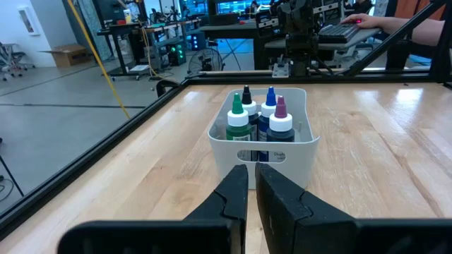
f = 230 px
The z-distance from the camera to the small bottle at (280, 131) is twenty-eight centimetres.
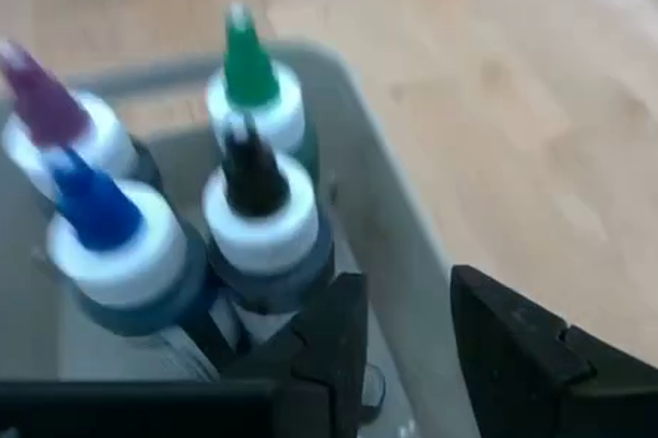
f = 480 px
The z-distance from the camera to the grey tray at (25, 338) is seventeen centimetres.
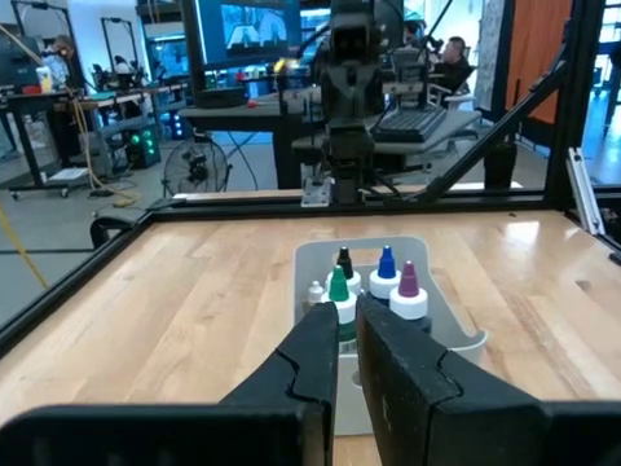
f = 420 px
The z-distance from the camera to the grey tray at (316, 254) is forty-four centimetres.
